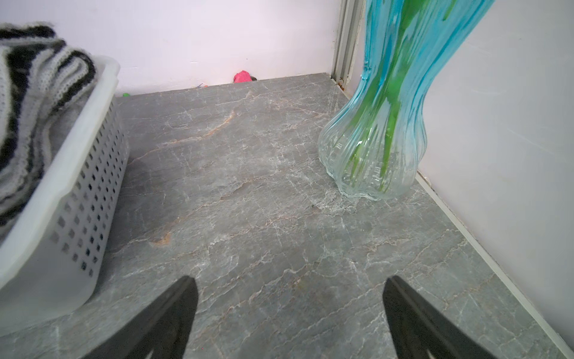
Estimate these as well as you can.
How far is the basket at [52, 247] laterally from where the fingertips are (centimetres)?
left by 15.1
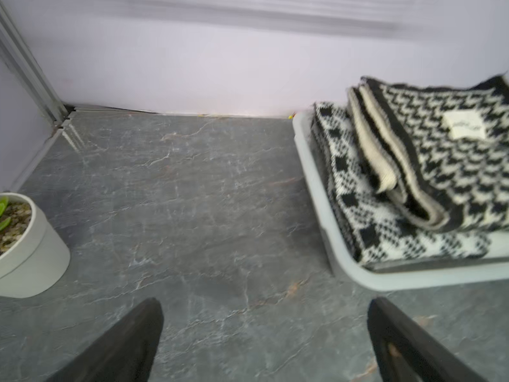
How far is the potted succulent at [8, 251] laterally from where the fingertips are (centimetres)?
left by 23.3
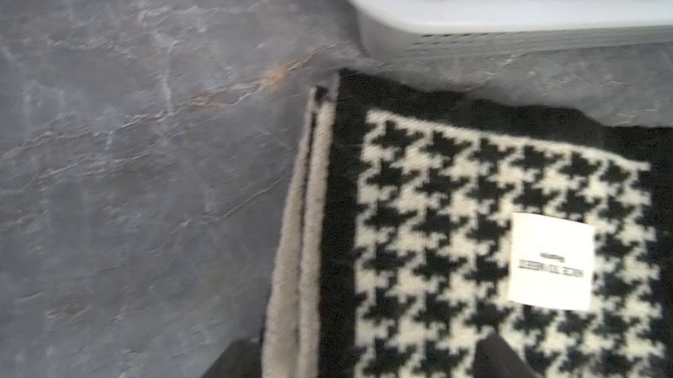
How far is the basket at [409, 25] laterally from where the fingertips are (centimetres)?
right by 1.9
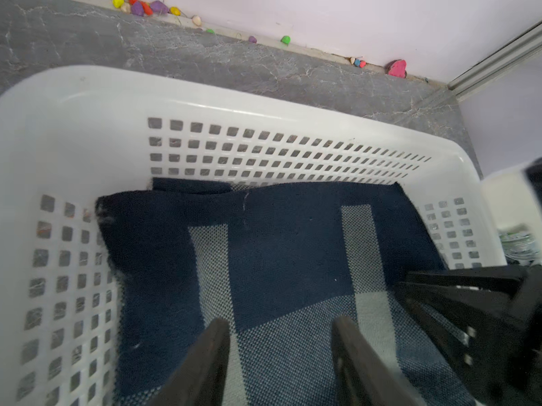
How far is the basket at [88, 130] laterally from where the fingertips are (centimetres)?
left by 8.9
